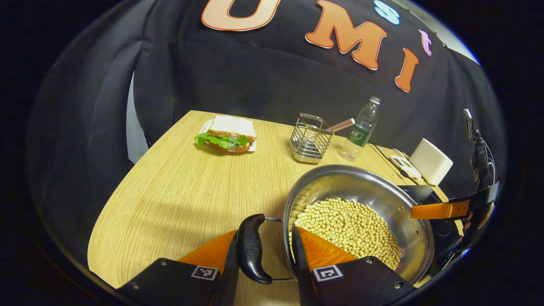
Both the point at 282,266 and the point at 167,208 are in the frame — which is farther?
the point at 167,208

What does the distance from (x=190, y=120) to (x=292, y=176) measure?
1.127ft

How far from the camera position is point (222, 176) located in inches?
10.68

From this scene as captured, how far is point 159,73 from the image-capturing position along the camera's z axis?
1.466 feet

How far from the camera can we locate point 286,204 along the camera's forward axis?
0.152m

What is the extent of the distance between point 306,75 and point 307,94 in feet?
0.303

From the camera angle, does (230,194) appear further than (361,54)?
No

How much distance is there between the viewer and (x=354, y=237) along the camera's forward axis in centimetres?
19.3

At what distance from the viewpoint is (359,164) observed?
0.459 m

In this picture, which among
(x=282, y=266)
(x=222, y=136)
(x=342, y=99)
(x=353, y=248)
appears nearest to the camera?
(x=282, y=266)

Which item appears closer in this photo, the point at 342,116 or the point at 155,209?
the point at 155,209

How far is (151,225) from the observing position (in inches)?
5.55

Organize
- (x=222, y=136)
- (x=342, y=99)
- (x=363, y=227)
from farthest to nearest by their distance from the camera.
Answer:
(x=342, y=99) > (x=222, y=136) > (x=363, y=227)

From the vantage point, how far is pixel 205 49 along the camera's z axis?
445 millimetres

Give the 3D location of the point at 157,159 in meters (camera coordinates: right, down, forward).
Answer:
(-0.217, 0.014, 0.247)

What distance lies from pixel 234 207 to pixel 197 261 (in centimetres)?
14.7

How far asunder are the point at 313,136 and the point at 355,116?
463 millimetres

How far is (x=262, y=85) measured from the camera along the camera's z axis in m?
0.574

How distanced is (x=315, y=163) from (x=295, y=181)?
111 mm

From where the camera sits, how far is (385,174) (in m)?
0.444

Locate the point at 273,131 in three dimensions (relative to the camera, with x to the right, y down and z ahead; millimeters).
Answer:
(5, -75, 502)

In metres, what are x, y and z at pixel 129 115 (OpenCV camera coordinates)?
(-0.612, -0.189, 0.469)

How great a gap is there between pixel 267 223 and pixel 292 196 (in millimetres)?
78
